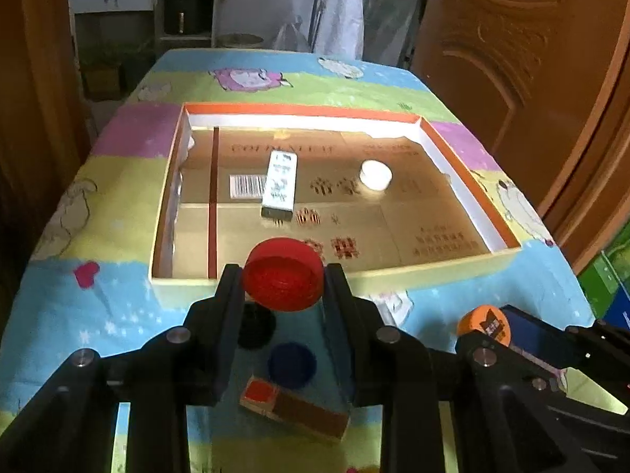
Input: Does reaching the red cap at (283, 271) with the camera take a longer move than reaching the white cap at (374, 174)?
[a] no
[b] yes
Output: a
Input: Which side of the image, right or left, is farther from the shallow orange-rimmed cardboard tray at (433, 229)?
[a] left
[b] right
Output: a
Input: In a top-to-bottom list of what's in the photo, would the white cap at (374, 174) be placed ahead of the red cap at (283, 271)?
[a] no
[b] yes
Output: b
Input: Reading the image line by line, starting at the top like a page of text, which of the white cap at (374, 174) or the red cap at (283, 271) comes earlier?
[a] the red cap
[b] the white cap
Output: b
